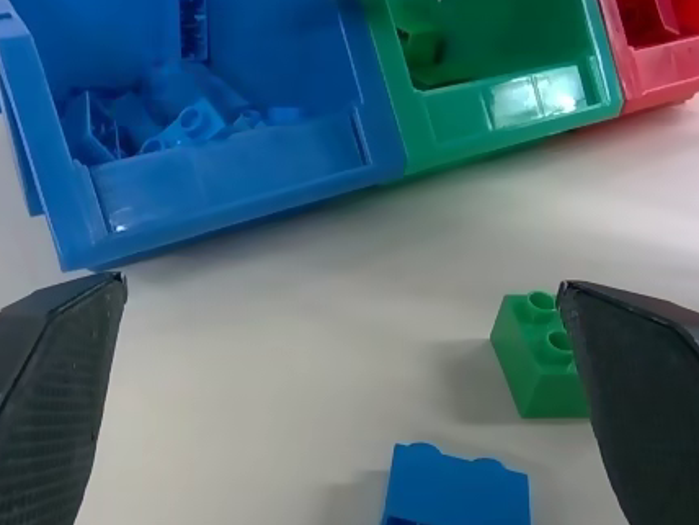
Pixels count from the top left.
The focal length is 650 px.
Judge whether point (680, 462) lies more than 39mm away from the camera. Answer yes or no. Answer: yes
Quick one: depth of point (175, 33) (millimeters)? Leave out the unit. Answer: 306
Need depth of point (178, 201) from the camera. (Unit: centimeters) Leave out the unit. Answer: 19
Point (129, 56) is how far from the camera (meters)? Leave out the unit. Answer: 0.30
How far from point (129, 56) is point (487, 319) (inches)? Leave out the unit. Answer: 8
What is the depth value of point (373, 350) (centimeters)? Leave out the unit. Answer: 19
